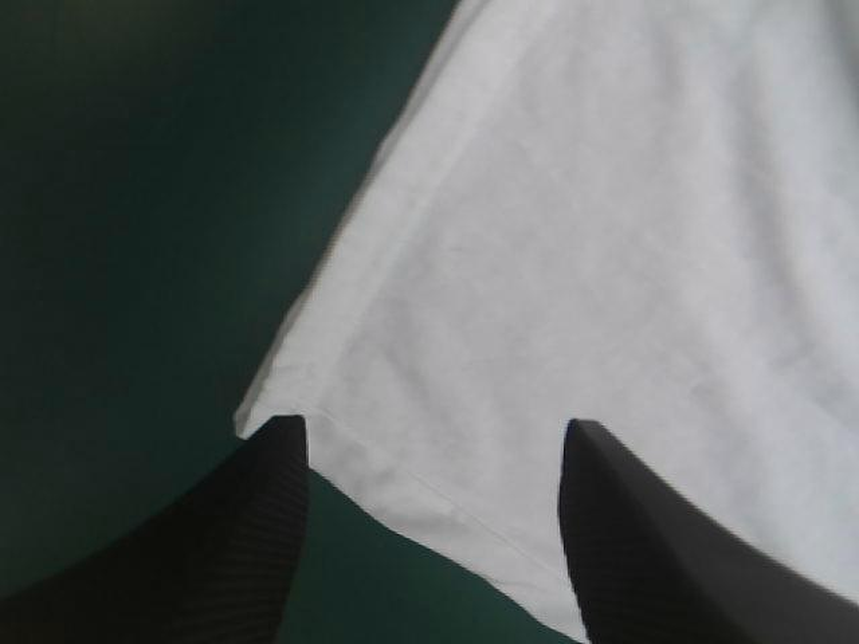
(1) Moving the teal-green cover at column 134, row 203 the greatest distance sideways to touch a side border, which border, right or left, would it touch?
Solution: right
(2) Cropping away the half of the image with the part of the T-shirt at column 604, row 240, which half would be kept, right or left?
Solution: left
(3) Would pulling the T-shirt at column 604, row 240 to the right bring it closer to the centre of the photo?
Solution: no
